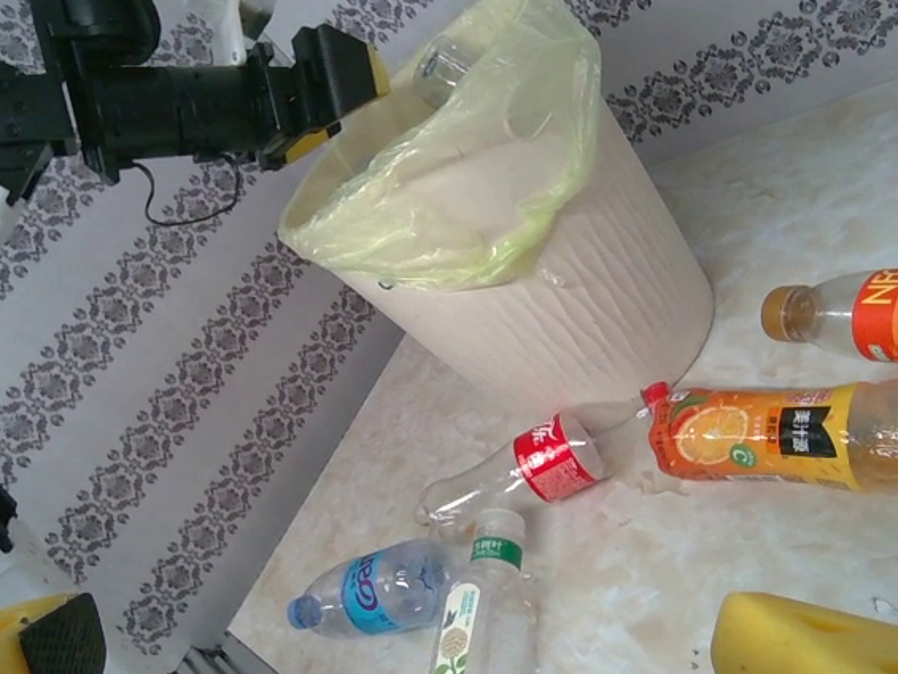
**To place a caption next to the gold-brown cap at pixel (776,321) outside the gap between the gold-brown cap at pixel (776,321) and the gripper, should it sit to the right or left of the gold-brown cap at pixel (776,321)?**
Right.

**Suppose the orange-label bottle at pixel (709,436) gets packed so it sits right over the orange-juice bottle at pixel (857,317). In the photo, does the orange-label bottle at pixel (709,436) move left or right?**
Right.

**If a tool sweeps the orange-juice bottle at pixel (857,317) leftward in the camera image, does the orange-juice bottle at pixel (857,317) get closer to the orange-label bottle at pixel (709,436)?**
Yes.

